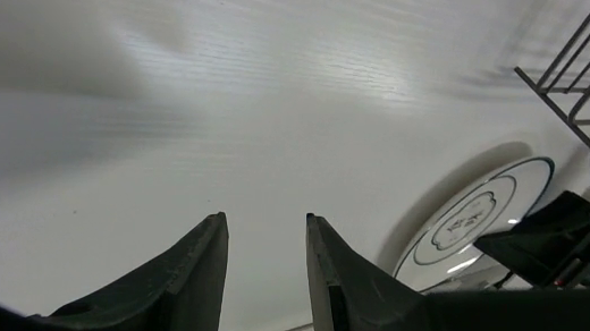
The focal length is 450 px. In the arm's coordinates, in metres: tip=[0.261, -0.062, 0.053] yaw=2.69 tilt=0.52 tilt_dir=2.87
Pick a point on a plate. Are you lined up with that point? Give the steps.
Plate: pixel (492, 204)
Going straight down, the gripper lands at: (200, 131)
Gap right in the image ~ 0.264 m
Gap up in the image ~ -0.201 m
Image right, in the arm's axes = (cos(yaw), sin(yaw)) = (cos(2.69), sin(2.69)) = (-0.900, 0.436)
Image up, in the arm's axes = (-sin(yaw), cos(yaw)) = (-0.436, -0.900)
Move = gap right * image right + gap up * image up = 0.264 * (-0.900, 0.436) + (-0.201) * (-0.436, -0.900) = (-0.150, 0.296) m
New position = tip + move = (0.261, -0.062) + (-0.150, 0.296) = (0.111, 0.234) m
Distance to move = sqrt((-0.150)**2 + 0.296**2) = 0.332 m
Lined up (within 0.02 m)? 0.332 >= 0.02, so no
